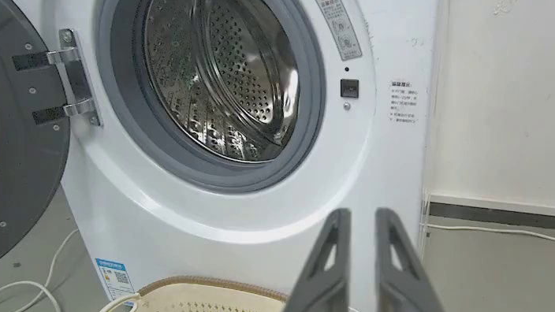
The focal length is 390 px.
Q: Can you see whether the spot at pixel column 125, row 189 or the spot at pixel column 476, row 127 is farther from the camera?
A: the spot at pixel column 476, row 127
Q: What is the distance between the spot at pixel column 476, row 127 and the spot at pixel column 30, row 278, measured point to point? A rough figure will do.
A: 1147 mm
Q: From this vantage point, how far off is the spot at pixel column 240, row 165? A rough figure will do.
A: 615 mm
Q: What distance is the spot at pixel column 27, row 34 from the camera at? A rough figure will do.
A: 580 mm
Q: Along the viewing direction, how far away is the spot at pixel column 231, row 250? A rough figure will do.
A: 635 mm
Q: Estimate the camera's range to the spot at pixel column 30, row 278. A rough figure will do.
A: 1013 mm
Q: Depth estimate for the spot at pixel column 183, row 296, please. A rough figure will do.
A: 690 mm
